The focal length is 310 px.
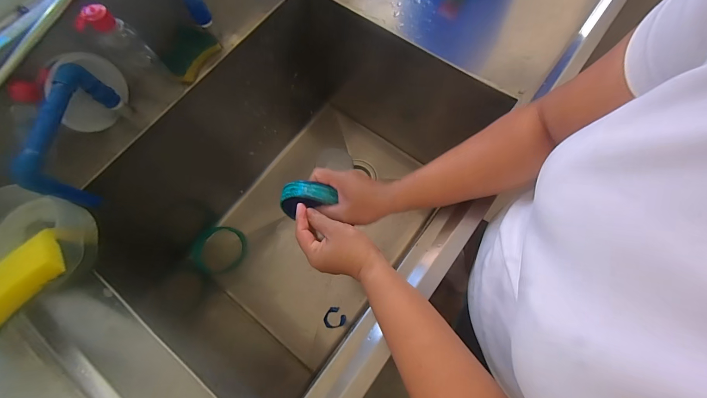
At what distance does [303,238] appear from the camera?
1.339ft

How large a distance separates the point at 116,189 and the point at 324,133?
22.12 inches

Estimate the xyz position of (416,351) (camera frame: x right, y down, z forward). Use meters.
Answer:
(0.063, 0.152, 0.309)

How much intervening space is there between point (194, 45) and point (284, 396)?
72.2cm

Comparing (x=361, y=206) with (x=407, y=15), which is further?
(x=407, y=15)

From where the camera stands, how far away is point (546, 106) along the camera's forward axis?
325mm

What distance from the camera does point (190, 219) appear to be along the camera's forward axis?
0.870m

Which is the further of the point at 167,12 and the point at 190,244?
the point at 190,244

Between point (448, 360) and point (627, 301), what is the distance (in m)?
0.180

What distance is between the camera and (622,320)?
15.8cm

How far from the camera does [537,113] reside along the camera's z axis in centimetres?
33.4

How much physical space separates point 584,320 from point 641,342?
0.093ft

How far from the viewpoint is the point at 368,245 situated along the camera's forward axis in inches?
15.44

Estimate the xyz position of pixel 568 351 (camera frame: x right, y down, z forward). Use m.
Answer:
(0.122, 0.086, 0.175)

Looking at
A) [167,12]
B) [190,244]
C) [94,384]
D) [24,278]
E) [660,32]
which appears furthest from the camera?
[190,244]

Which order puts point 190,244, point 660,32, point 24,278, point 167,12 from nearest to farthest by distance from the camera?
point 660,32 < point 24,278 < point 167,12 < point 190,244

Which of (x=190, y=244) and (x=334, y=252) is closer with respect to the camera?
(x=334, y=252)

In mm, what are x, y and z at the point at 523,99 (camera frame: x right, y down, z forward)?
(274, -161, 498)

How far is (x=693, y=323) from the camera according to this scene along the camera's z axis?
0.137 metres

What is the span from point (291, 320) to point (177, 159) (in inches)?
26.40

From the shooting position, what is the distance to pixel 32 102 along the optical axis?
404 millimetres

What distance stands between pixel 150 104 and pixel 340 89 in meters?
0.528

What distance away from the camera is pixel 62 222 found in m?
0.444
